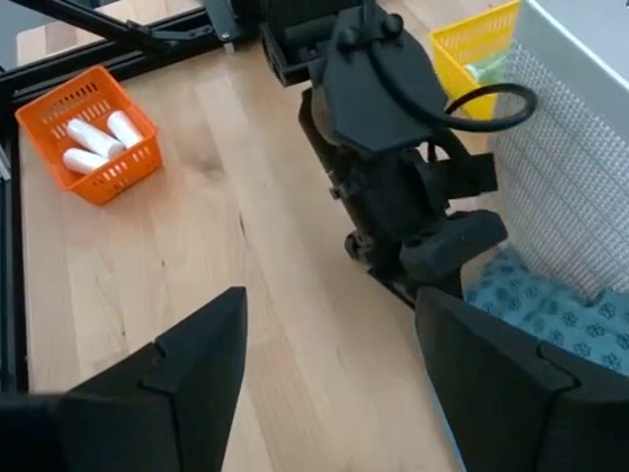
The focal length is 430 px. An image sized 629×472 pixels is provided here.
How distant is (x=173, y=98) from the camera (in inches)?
21.26

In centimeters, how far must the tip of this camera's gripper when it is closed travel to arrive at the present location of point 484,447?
4.5

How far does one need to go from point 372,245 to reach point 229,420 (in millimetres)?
217

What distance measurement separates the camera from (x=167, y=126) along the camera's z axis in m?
0.517

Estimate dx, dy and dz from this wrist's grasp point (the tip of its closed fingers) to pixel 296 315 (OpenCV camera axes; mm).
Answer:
(-22, 54, 277)

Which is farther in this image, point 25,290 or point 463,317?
point 25,290

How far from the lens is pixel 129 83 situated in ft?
1.844

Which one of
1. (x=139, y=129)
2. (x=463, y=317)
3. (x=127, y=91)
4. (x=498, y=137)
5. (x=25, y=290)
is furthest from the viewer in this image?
(x=127, y=91)

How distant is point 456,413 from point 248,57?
0.565m

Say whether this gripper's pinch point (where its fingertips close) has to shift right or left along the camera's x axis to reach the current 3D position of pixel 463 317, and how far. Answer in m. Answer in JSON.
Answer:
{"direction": "right", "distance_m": 0.023}

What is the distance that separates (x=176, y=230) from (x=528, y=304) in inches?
13.06

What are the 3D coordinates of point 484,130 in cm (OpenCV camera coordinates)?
(10.4, -6.5, 26.4)

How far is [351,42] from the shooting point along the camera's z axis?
0.831ft

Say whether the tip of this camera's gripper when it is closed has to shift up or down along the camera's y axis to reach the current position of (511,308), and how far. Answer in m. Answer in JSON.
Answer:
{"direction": "down", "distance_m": 0.033}

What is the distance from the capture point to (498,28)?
0.497 metres

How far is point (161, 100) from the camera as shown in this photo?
54.1cm

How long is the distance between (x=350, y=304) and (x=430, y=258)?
146mm

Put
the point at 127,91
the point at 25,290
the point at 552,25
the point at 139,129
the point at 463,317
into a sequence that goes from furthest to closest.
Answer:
the point at 127,91 > the point at 139,129 > the point at 25,290 > the point at 552,25 > the point at 463,317

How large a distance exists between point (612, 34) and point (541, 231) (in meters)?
0.152

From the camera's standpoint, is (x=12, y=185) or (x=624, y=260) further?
(x=12, y=185)

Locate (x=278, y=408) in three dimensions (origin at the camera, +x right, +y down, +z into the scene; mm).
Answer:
(-30, 142, 349)

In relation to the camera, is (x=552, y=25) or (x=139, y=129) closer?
(x=552, y=25)

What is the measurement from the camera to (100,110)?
51.3cm

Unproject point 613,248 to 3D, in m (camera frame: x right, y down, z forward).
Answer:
(0.178, 0.007, 0.258)

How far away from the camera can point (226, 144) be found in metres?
0.494

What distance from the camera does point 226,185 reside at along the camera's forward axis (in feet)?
1.526

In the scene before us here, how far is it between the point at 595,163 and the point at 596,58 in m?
0.058
